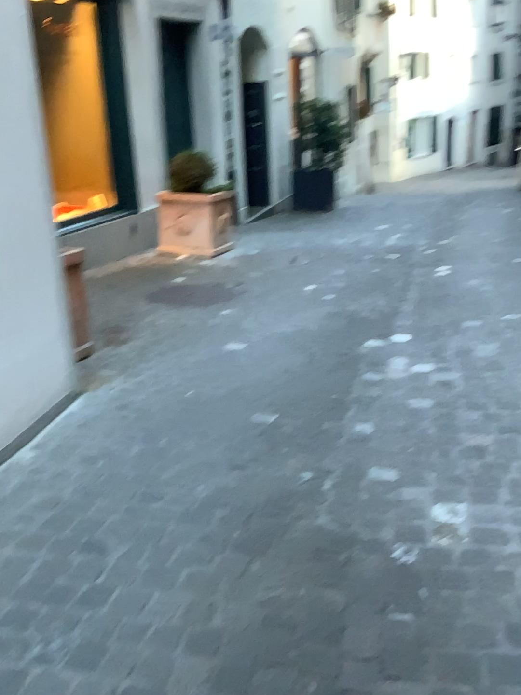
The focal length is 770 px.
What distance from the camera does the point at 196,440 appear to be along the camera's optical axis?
9.86 ft

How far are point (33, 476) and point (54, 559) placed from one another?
0.58 metres

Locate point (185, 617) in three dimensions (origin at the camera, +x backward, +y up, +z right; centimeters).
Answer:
(-193, -68, -19)

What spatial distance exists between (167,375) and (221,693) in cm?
223

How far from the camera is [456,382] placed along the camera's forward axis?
3.61 m

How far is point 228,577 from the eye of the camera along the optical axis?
2.11 metres

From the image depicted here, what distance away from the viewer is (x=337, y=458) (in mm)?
2853

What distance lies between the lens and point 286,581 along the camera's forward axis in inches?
82.6

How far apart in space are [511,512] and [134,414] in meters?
1.58

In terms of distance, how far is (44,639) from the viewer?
72.4 inches

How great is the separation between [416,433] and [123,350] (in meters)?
1.82

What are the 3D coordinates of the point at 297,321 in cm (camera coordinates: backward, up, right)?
(-474, 16, 23)

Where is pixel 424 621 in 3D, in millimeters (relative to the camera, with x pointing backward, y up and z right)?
(-1919, -679, 405)

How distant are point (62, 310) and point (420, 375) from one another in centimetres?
173

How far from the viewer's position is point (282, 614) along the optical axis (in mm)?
1959

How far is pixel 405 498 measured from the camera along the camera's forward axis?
2.55 metres

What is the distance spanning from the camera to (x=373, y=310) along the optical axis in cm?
492
